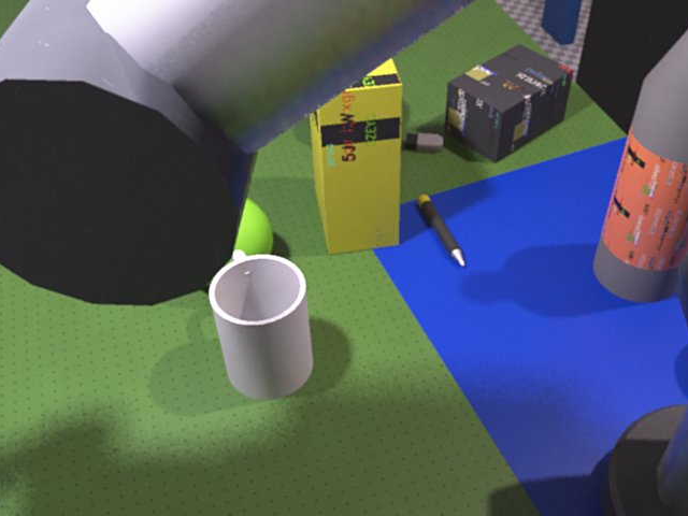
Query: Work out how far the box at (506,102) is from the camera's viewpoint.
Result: About 75.4 cm.
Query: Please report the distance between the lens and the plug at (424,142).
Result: About 80.0 cm.
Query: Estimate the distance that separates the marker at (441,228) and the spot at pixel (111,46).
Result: About 47.5 cm.
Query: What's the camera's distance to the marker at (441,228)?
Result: About 70.5 cm.
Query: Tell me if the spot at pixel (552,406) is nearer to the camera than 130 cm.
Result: Yes.
